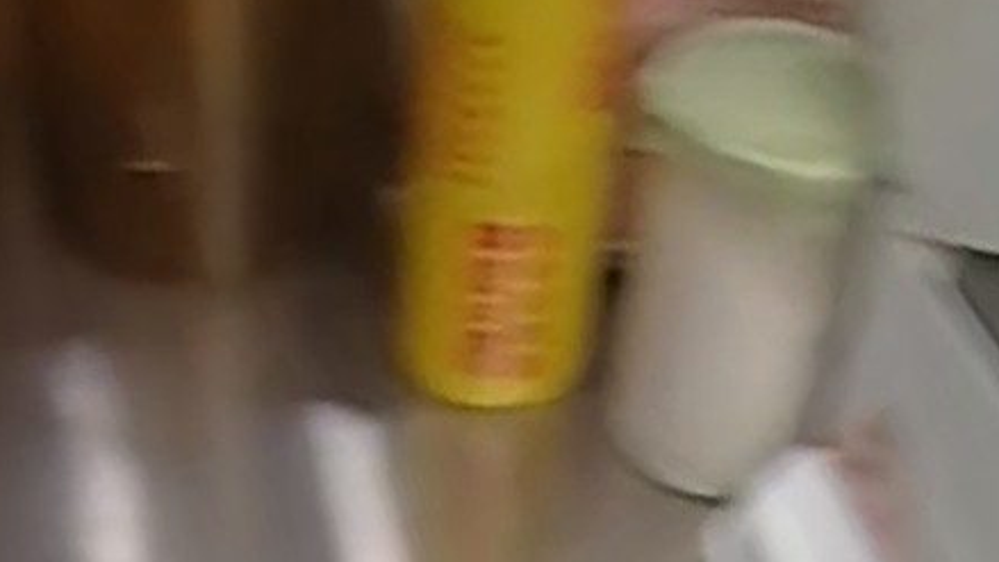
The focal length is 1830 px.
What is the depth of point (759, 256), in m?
0.720
